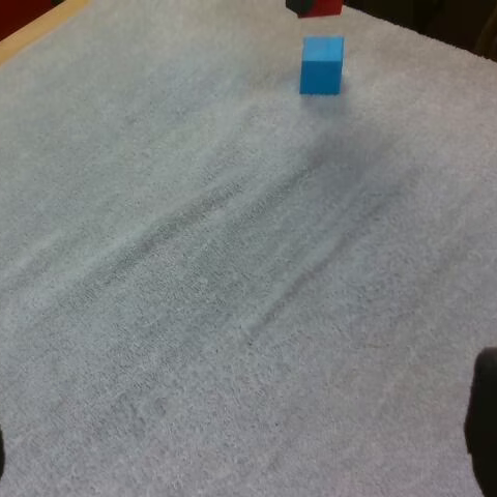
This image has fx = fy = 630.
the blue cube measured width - 3.9 cm.
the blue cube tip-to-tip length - 5.5 cm.
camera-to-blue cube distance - 60.7 cm.
